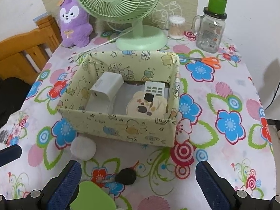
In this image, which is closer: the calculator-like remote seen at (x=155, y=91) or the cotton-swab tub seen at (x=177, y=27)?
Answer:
the calculator-like remote
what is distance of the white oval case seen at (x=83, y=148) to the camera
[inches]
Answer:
10.8 in
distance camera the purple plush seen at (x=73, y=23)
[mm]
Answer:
401 mm
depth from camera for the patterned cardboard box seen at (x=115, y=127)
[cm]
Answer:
23.0 cm
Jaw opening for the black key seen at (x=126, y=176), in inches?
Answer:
1.3 in
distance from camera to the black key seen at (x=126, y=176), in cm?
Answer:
25.5 cm
